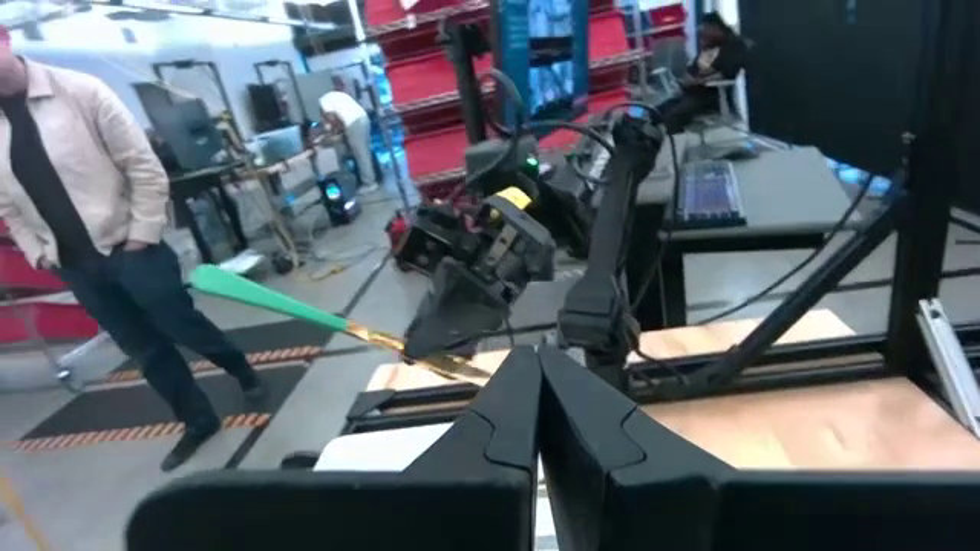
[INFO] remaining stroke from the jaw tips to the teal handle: 202 mm.
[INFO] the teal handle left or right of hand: Left.
